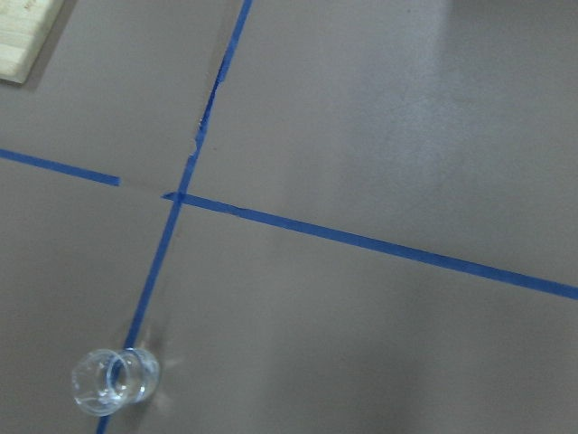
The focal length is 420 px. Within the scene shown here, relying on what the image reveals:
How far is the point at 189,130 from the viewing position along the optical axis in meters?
0.437

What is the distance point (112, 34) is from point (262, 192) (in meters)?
0.271

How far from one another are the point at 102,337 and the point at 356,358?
9.47 inches

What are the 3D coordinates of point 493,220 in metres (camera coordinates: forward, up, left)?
(0.364, -0.004, -0.177)

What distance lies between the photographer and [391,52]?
418mm

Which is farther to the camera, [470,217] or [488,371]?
[470,217]

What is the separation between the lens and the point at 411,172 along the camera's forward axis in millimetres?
386

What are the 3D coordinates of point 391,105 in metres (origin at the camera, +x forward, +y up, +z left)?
(0.405, 0.107, -0.098)

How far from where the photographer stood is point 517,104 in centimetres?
38.4

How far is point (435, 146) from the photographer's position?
1.272ft

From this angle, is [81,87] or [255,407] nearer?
[255,407]

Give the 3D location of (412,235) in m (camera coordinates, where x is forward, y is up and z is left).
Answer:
(0.373, -0.018, -0.109)

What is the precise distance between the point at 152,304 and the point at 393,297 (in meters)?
0.225

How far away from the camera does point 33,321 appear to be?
416mm

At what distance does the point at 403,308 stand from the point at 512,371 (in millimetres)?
96

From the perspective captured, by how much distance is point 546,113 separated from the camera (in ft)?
1.239

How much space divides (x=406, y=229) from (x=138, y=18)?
0.385 metres

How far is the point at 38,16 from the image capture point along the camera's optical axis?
48.7 centimetres

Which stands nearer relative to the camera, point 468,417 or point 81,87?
point 468,417

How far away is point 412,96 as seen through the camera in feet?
1.323

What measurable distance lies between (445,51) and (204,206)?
281mm

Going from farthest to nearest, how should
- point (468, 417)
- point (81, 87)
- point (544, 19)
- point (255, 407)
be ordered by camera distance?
point (81, 87) → point (544, 19) → point (255, 407) → point (468, 417)

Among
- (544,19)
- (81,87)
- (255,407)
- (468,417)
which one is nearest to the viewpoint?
(468,417)
